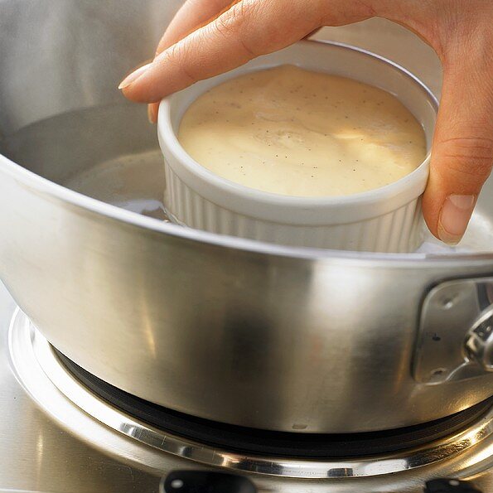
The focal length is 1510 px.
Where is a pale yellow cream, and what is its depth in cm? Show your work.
Position in the image: (302, 133)
Endpoints: (181, 124), (425, 142)
Apparent size = √((425 − 181)² + (142 − 124)²) = 245 px
Actual size ≈ 8.7 cm
Depth = focal length × actual size / apparent size = 1510 × 8.7 / 245 = 53.6 cm
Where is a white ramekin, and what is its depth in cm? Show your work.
Position in the image: (302, 213)
Endpoints: (166, 182), (428, 158)
Apparent size = √((428 − 166)² + (182 − 158)²) = 263 px
Actual size ≈ 8.7 cm
Depth = focal length × actual size / apparent size = 1510 × 8.7 / 263 = 50.0 cm
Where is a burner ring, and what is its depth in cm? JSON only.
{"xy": [249, 445], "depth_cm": 48.2}
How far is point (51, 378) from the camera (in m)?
0.506
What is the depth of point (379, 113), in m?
0.559
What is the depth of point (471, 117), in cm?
49.2
